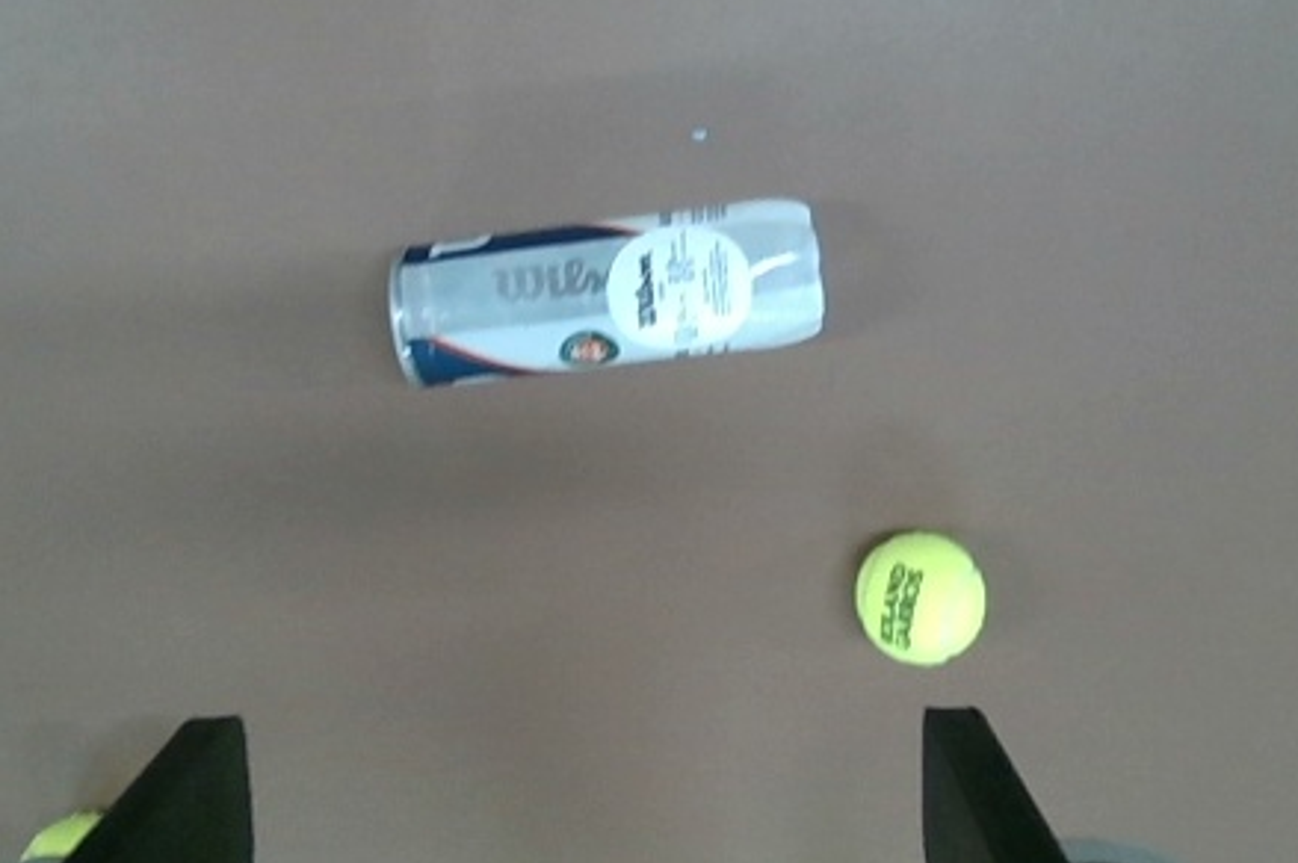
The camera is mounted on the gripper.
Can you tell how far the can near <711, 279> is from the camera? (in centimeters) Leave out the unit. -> 55.2
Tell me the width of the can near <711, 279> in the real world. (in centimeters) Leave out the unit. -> 7.0
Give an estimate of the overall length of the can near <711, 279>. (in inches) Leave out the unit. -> 8.3
